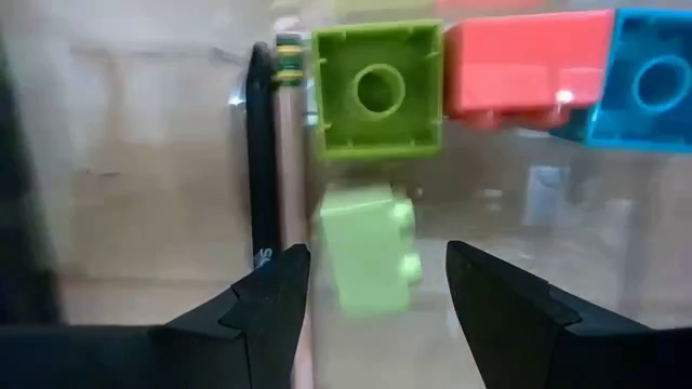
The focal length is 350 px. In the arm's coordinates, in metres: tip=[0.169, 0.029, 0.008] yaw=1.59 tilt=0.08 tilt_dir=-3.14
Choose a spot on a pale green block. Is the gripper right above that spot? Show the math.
Pale green block: at (368, 259)
Where the gripper would land: (380, 258)
Gap right in the picture ≈ -0.004 m
Gap up in the picture ≈ 0.002 m
Picture right, in the arm's axes = (cos(yaw), sin(yaw)) = (cos(1.59), sin(1.59)) = (-0.019, 1.000)
Picture up, in the arm's axes = (-sin(yaw), cos(yaw)) = (-1.000, -0.019)
Move = gap right * picture right + gap up * picture up = -0.004 * (-0.019, 1.000) + 0.002 * (-1.000, -0.019) = (-0.002, -0.004) m
Target = tip + move = (0.169, 0.029) + (-0.002, -0.004) = (0.167, 0.025) m
Length of the move = sqrt((-0.002)^2 + (-0.004)^2) = 0.004 m
Lined up (within 0.02 m)? 0.004 < 0.02, so yes
